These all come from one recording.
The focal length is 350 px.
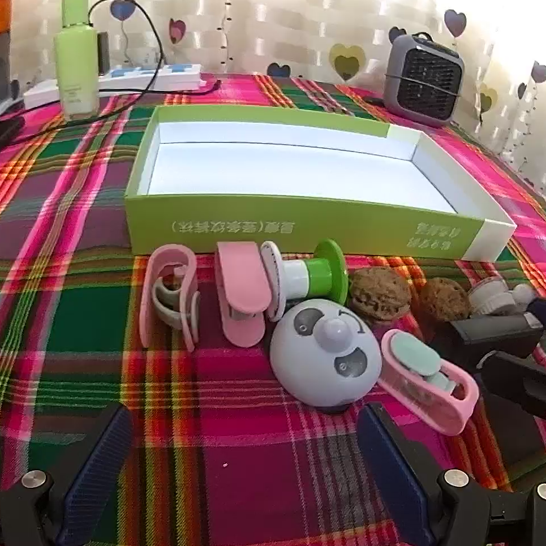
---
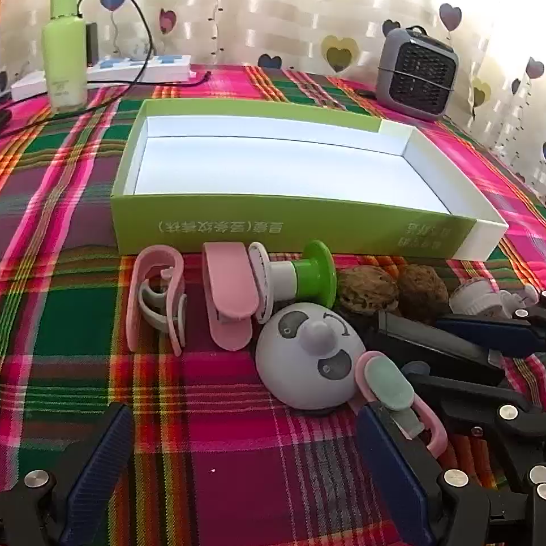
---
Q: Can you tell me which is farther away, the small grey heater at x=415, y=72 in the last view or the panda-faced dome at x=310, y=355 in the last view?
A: the small grey heater
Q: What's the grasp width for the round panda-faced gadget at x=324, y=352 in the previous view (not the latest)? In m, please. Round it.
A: 0.04 m
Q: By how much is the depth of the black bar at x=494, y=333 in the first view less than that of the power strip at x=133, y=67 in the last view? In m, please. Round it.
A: 0.21 m
